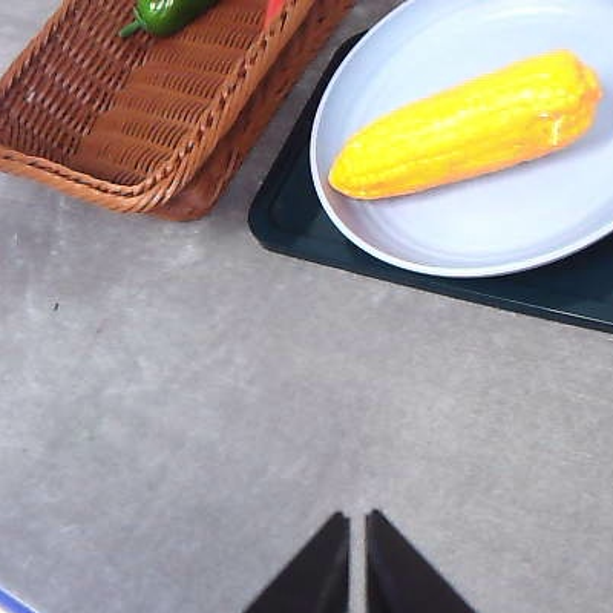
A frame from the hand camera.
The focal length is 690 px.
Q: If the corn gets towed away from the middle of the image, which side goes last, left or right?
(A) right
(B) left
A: B
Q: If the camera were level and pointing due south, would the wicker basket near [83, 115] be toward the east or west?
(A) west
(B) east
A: B
